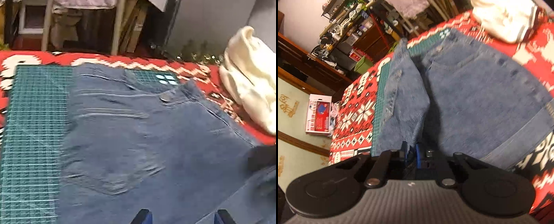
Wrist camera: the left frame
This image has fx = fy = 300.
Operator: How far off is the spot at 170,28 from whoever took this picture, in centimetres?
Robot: 173.6 cm.
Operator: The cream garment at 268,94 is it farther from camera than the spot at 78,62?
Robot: No.
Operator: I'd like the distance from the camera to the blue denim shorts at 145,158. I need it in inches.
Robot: 13.8 in.
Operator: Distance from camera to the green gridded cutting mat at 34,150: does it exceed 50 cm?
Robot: No.
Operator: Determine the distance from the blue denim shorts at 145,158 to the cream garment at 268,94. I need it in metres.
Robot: 0.256 m.
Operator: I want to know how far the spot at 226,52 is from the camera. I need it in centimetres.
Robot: 62.9 cm.
